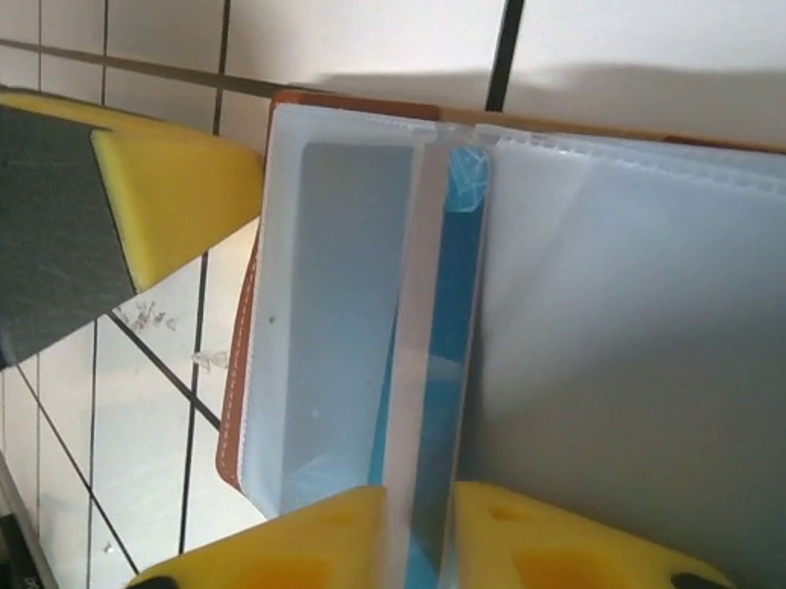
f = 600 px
> Which side of the card holder at pixel (232, 409) would you tap to send it away from the middle of the picture, left or right?
right
> For someone standing in front of the camera and facing it, is the card holder at pixel (232, 409) to their left or right?
right
